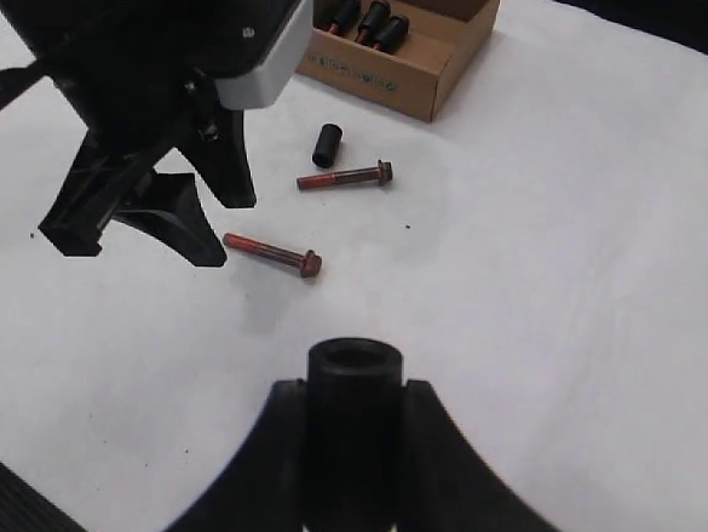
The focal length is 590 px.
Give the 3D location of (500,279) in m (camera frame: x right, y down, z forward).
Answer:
(0.103, 0.009, 0.419)

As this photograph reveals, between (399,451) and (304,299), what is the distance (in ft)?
1.014

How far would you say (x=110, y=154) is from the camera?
0.253m

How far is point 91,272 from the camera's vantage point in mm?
416

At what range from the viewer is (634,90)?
51.7 centimetres

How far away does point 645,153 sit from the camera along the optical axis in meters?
0.481

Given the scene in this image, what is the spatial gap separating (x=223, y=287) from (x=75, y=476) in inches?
5.60

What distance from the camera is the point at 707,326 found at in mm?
404

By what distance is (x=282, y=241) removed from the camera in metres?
0.433

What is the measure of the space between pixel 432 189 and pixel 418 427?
382mm

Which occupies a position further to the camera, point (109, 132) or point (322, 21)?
point (322, 21)

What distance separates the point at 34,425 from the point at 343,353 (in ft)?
1.074

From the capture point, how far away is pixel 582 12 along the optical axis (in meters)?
0.571

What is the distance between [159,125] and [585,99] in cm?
39.3

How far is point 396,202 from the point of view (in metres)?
0.452

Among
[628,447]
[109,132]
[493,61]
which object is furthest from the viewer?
[493,61]

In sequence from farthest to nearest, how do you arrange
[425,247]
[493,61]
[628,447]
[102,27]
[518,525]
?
1. [493,61]
2. [425,247]
3. [628,447]
4. [102,27]
5. [518,525]

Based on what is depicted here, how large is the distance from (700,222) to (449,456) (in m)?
0.444

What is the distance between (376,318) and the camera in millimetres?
403

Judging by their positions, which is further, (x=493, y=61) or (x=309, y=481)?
(x=493, y=61)

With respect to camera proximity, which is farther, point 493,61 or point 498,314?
point 493,61

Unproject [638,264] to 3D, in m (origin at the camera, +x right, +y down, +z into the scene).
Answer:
(0.203, -0.001, 0.427)

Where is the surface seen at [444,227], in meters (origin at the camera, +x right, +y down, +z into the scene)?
(0.068, -0.029, 0.441)
